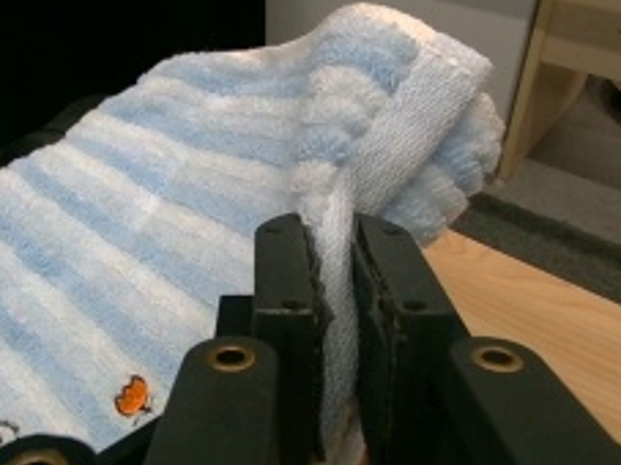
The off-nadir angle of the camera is 54 deg.
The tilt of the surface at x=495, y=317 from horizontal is 0 deg.
